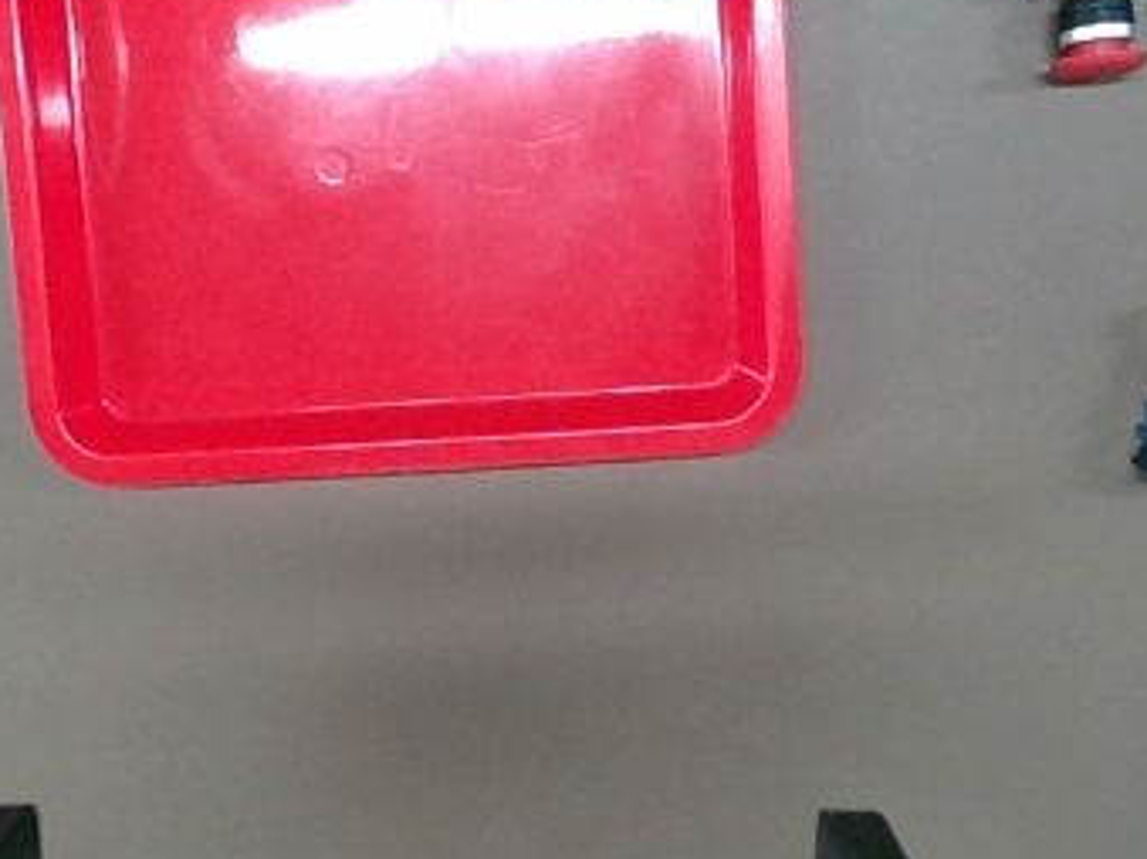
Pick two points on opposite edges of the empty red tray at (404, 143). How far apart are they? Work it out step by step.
True size ≈ 33.1 cm
Edge pixels: (5, 173), (792, 129)
Size in pixels = √((792 - 5)² + (173 - 129)²) = 788 px
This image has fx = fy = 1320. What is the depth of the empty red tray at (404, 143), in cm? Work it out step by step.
Depth = focal length · true size / size in pixels = 1320 · 33.1 / 788 = 55.4 cm
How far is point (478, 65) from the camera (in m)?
0.566
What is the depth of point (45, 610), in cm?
60.2
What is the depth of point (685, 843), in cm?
60.0
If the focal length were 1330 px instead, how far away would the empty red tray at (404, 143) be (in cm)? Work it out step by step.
Depth = focal length · true size / size in pixels = 1330 · 33.1 / 788 = 55.9 cm
